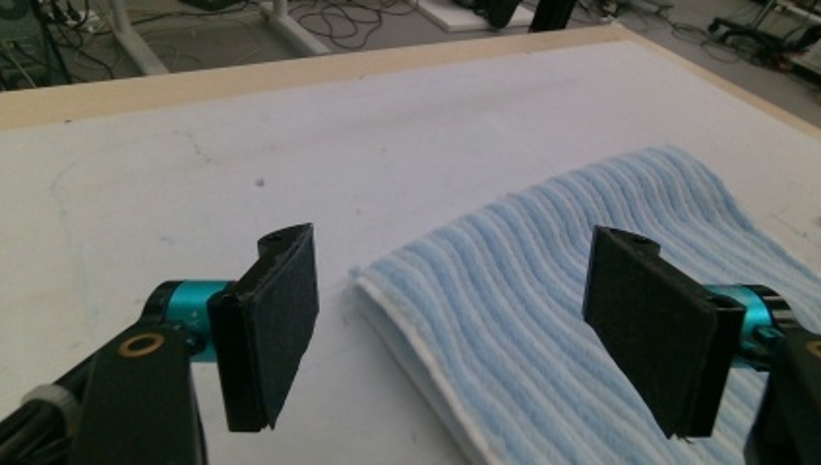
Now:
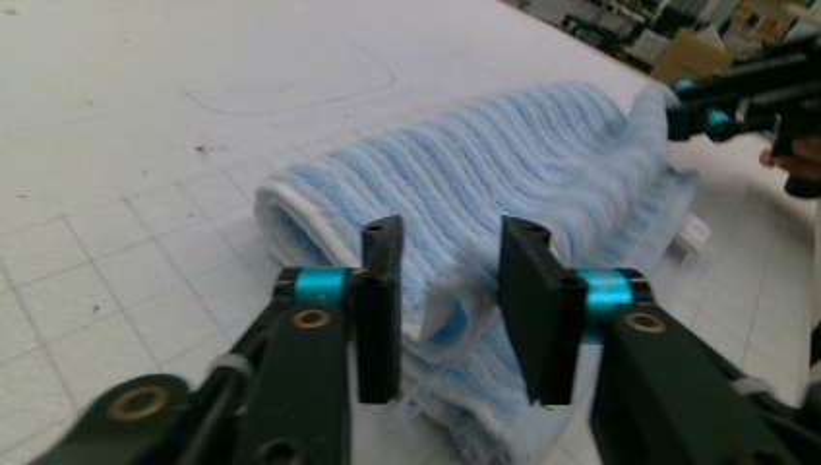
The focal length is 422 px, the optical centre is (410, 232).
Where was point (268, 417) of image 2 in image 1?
on the gripper
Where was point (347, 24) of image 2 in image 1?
[550, 144]
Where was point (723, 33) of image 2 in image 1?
out of view
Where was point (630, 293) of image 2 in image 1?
on the gripper
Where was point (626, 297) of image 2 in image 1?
on the gripper
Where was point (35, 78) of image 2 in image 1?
hidden
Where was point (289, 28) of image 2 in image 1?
[496, 161]
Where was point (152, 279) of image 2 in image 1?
out of view
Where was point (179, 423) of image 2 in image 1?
on the gripper
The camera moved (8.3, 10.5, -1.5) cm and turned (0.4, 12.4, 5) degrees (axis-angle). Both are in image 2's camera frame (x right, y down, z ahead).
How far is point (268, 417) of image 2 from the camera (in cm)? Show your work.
Match in image 1: it moves with the camera, so can't triangulate
Depth ≈ 4.9 cm
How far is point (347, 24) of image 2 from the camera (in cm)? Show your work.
Match in image 1: (550, 144)
Lens distortion: small
With the camera's turn undone = (550, 144) rotated by (-0.4, -12.4, -5) degrees = (446, 143)
Shift in y = 143 - 24 = 119 px
Pixels from centre = 143 - 232 = -89 px
Depth = (focal length · move down - pixels from centre · move ahead) / shift = (422 · 10.5 - (-89) · (-1.5)) / 119 = (4431 - 133.5) / 119 = 4297.5 / 119 = 36.1 cm
